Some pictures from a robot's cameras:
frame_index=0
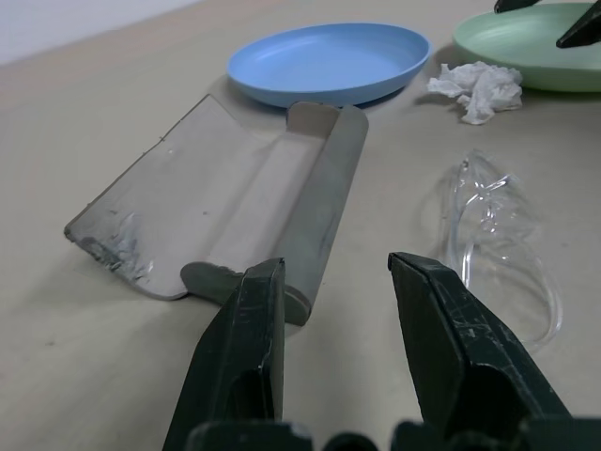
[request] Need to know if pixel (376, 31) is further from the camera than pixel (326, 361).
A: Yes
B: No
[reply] A
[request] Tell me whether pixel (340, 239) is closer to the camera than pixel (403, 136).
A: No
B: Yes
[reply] B
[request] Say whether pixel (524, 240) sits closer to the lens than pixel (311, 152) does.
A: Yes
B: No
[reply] A
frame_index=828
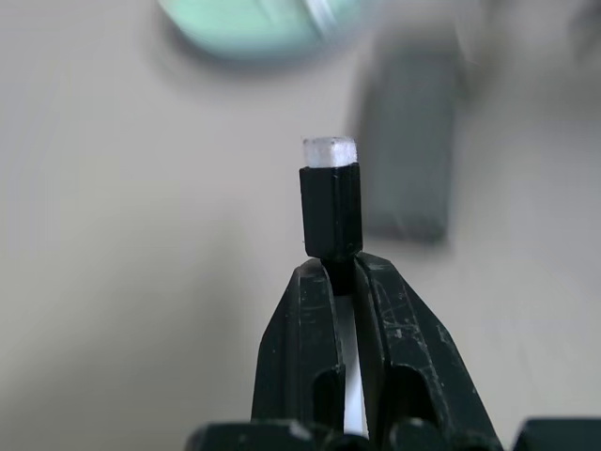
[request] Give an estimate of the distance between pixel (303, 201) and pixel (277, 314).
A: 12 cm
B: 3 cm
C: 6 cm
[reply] B
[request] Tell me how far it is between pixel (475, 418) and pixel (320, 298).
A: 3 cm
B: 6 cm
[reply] A
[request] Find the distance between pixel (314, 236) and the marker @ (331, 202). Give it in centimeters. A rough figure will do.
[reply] 1 cm
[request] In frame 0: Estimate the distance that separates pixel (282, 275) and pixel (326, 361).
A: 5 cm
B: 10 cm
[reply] A
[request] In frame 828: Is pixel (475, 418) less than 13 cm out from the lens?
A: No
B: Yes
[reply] B
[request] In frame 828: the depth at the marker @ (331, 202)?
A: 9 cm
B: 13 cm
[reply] A
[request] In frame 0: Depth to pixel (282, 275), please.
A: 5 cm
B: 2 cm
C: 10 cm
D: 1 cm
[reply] C
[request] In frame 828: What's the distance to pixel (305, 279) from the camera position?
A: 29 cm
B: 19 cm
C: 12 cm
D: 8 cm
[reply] D
